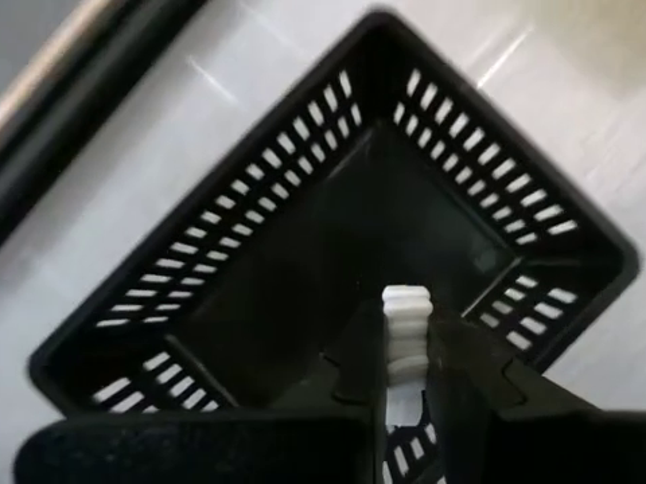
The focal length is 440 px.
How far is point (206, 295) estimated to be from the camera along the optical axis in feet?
0.604

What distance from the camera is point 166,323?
0.181 m

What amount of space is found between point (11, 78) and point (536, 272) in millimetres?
235

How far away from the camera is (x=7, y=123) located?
0.189 m

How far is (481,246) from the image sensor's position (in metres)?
0.173

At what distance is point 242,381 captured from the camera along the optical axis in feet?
0.601

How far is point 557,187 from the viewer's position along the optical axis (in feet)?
0.409

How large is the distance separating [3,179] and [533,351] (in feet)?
0.700

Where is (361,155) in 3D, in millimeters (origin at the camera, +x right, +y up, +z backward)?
(16, 36, -179)

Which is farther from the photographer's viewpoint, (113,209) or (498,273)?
(113,209)

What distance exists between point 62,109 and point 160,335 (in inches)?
3.95

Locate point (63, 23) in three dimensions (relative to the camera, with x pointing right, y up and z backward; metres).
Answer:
(-0.112, 0.095, -0.201)

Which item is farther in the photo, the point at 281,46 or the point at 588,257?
the point at 281,46

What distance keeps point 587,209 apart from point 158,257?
0.433 ft

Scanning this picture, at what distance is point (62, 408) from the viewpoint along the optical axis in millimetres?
136

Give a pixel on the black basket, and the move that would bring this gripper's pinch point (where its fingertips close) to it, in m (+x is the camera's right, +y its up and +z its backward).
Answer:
(335, 256), offset (-0.015, 0.014, -0.072)

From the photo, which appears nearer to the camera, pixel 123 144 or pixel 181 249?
pixel 181 249

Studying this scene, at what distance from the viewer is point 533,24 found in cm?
17.8
